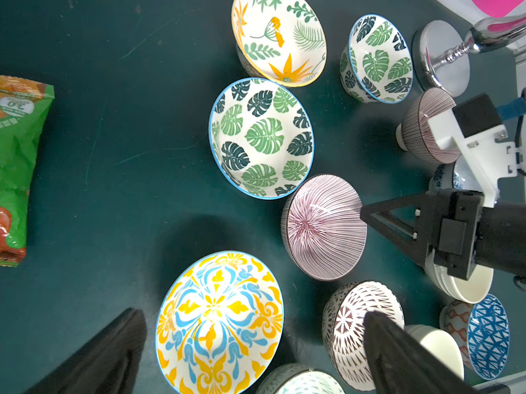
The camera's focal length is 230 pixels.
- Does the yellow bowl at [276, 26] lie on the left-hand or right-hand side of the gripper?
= right
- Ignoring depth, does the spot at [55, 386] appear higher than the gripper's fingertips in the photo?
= no
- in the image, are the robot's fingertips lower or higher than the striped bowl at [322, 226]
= lower
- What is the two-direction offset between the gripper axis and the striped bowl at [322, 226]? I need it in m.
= 0.089 to the right and 0.083 down
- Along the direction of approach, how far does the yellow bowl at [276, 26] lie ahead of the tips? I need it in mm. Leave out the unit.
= 295
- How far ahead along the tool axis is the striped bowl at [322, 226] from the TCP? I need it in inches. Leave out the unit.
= 7.4
